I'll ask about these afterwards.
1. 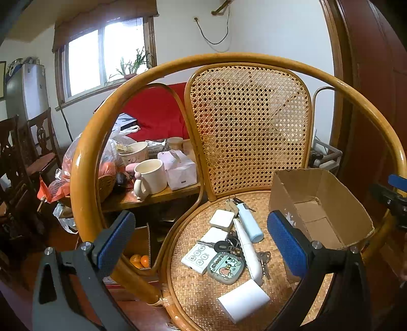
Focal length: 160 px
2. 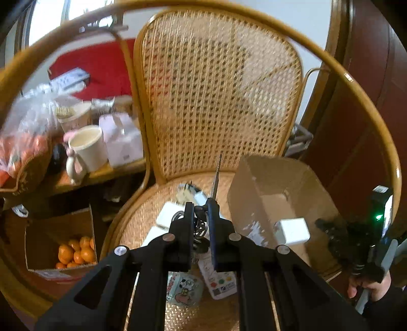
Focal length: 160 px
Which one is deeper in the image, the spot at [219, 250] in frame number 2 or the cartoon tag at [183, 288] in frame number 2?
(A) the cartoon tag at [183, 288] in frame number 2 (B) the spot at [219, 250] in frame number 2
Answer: A
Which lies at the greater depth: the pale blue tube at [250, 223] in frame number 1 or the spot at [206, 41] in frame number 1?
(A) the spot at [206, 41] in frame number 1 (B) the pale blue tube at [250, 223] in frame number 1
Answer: A
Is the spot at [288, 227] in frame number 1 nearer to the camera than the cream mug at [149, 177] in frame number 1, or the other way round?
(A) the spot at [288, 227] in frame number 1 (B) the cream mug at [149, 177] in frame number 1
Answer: A
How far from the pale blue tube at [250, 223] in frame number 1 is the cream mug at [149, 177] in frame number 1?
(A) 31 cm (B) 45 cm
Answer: A
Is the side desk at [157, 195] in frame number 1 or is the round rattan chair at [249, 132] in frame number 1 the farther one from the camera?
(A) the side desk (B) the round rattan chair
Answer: A
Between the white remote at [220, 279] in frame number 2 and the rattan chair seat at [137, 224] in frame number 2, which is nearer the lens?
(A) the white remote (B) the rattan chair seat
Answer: A
